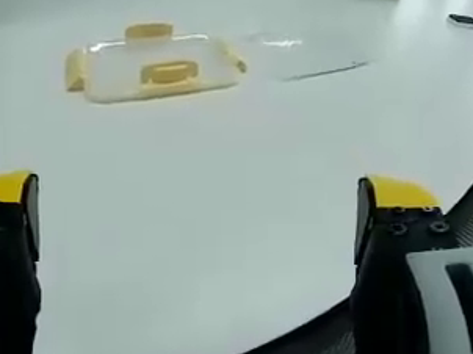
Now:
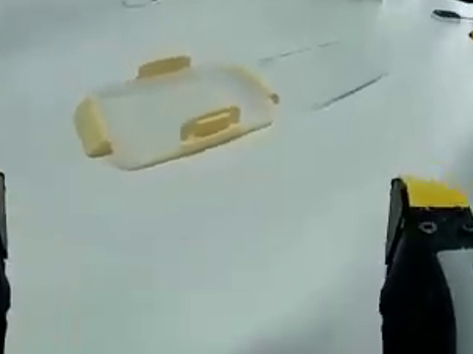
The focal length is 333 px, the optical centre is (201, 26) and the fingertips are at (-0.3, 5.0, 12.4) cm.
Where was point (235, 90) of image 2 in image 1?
[204, 53]
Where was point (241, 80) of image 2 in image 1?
[212, 46]
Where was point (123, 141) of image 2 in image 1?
[95, 81]
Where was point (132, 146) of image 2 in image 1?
[100, 84]
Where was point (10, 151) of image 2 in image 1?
[8, 91]
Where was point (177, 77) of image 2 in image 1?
[159, 41]
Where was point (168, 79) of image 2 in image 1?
[150, 41]
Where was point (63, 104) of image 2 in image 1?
[60, 56]
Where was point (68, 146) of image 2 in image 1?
[53, 84]
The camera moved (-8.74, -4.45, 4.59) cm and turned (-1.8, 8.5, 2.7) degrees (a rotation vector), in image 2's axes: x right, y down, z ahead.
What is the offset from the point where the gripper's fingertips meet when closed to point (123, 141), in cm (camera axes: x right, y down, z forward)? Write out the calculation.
Match in image 1: (95, 81)
Lens distortion: small
With the camera's turn undone = (95, 81) rotated by (1.8, -8.5, -2.7) degrees = (41, 80)
Shift in x = 41 - 123 = -82 px
Pixels from centre = 41 - 201 = -160 px
Depth = (focal length * move right - pixels from centre * move ahead) / shift = (333 * (-8.74) - (-160) * 4.59) / (-82) = (-2910.42 - (-734.4)) / (-82) = -2176.02 / (-82) = 26.5 cm
Right of the camera: about -6.6 cm
Down from the camera: about 9.8 cm
From the fingertips = (right, down, depth) - fingertips = (-6.6, 9.8, 26.5) - (-0.3, 5.0, 12.4) = (-6.3, 4.8, 14.1) cm
Between the fingers? no
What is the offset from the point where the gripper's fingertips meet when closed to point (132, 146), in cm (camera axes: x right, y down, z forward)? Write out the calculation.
Match in image 1: (100, 84)
Lens distortion: small
With the camera's turn undone = (100, 84) rotated by (1.8, -8.5, -2.7) degrees = (47, 82)
Shift in x = 47 - 132 = -85 px
Pixels from centre = 47 - 201 = -154 px
Depth = (focal length * move right - pixels from centre * move ahead) / shift = (333 * (-8.74) - (-154) * 4.59) / (-85) = (-2910.42 - (-706.86)) / (-85) = -2203.56 / (-85) = 25.9 cm
Right of the camera: about -5.7 cm
Down from the camera: about 9.9 cm
From the fingertips = (right, down, depth) - fingertips = (-5.7, 9.9, 25.9) - (-0.3, 5.0, 12.4) = (-5.4, 4.9, 13.5) cm
Between the fingers? no
